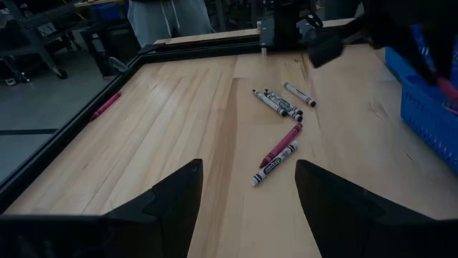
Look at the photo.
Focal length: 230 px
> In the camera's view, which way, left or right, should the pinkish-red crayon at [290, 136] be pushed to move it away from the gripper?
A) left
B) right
B)
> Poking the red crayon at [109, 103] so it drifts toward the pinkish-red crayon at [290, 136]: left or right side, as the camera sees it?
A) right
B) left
B)
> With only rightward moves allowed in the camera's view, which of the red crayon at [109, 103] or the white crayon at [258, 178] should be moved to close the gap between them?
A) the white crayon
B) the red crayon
B)
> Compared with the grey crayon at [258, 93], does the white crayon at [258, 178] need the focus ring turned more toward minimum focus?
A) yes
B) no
A)
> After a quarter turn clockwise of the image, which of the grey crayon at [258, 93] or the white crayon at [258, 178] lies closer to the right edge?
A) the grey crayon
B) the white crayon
A)
